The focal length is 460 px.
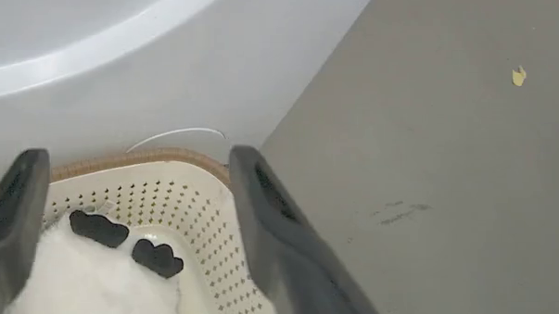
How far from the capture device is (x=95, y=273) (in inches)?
13.96

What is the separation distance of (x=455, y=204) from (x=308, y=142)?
0.209m

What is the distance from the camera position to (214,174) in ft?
1.328

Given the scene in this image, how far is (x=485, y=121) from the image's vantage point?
0.775m

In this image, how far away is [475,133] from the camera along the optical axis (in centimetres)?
75.6

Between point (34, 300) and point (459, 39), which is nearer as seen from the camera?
point (34, 300)

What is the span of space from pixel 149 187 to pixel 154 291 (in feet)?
0.324

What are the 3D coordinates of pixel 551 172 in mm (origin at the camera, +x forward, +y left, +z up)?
(770, -376, -21)

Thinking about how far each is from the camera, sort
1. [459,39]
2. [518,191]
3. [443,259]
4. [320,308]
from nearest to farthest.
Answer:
1. [320,308]
2. [443,259]
3. [518,191]
4. [459,39]

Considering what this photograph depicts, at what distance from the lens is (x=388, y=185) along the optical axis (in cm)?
66.0

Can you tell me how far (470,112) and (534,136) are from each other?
103mm

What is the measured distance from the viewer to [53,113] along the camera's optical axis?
318 mm

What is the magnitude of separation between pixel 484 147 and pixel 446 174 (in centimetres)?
8.9

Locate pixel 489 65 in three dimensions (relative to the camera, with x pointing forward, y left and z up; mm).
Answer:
(837, -327, 150)

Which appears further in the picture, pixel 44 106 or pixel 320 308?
pixel 44 106

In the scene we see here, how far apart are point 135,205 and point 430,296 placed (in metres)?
0.371

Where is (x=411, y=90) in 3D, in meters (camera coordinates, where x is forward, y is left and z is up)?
(0.753, -0.187, 0.101)

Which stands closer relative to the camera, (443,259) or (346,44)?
(443,259)

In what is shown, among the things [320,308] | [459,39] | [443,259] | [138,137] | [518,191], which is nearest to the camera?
[320,308]

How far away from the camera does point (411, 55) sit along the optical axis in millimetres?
788

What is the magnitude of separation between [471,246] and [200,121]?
0.415 m

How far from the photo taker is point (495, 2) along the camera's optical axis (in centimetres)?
91.9

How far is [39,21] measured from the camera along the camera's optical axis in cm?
25.7
